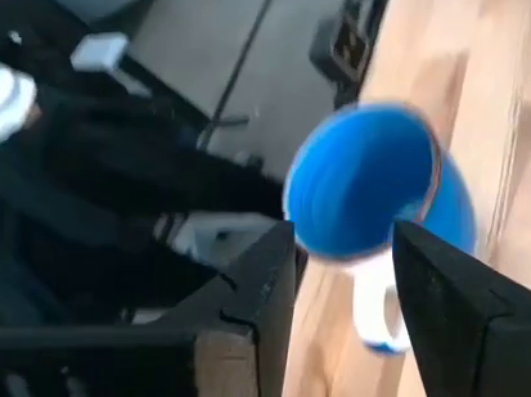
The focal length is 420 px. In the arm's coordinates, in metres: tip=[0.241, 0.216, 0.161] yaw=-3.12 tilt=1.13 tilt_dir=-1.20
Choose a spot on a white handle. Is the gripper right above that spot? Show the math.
White handle: pixel (383, 341)
Spot straight below the gripper: (515, 363)
Gap right in the picture ≈ -0.041 m
Gap up in the picture ≈ 0.003 m
Picture right, in the arm's axes = (cos(yaw), sin(yaw)) = (cos(-3.12), sin(-3.12)) = (-1.000, -0.022)
Picture up, in the arm's axes = (-sin(yaw), cos(yaw)) = (0.022, -1.000)
Move = gap right · picture right + gap up · picture up = -0.041 · (-1.000, -0.022) + 0.003 · (0.022, -1.000) = (0.041, -0.002) m
Goal = tip + move = (0.241, 0.216) + (0.041, -0.002) = (0.282, 0.214) m
Distance to move = √(0.041² + (-0.002)²) = 0.041 m
Lined up (within 0.02 m)? 0.041 ≥ 0.02, so no
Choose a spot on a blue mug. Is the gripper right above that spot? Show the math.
Blue mug: pixel (372, 174)
Spot straight below the gripper: (515, 363)
Gap right in the picture ≈ -0.040 m
Gap up in the picture ≈ 0.104 m
Picture right, in the arm's axes = (cos(yaw), sin(yaw)) = (cos(-3.12), sin(-3.12)) = (-1.000, -0.022)
Picture up, in the arm's axes = (-sin(yaw), cos(yaw)) = (0.022, -1.000)
Move = gap right · picture right + gap up · picture up = -0.040 · (-1.000, -0.022) + 0.104 · (0.022, -1.000) = (0.042, -0.103) m
Goal = tip + move = (0.241, 0.216) + (0.042, -0.103) = (0.283, 0.113) m
Distance to move = √(0.042² + (-0.103)²) = 0.111 m
Lined up (within 0.02 m)? 0.111 ≥ 0.02, so no
